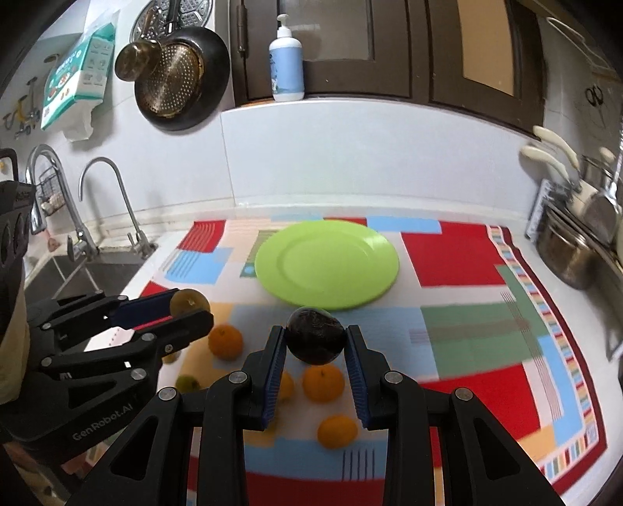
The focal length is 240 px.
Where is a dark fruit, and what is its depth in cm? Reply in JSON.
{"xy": [314, 336], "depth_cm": 10.5}
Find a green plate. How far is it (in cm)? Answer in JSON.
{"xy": [331, 264], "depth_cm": 36.9}
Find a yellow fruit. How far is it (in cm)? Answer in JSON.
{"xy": [338, 431], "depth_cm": 16.2}
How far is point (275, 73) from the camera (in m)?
0.315
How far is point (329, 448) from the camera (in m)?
0.162
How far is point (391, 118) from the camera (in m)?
0.348
